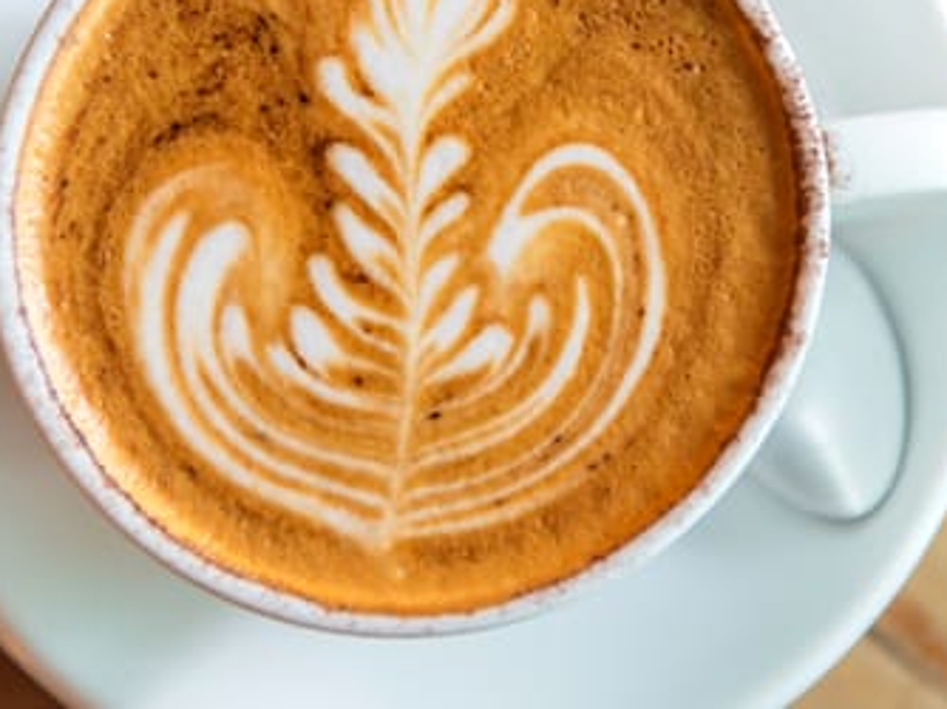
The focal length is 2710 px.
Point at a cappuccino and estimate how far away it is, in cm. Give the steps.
Pixel: (409, 225)
Edges: (41, 350), (778, 95)
Size in the image = sqrt((778 - 41)^2 + (350 - 95)^2) = 780 px
Actual size ≈ 8.8 cm
Depth = focal length * actual size / size in the image = 2710 * 8.8 / 780 = 30.6 cm
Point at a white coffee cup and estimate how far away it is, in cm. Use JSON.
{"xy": [829, 194], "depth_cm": 30.7}
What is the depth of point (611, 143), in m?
0.307
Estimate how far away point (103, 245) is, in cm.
30.3
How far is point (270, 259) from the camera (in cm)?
30.4
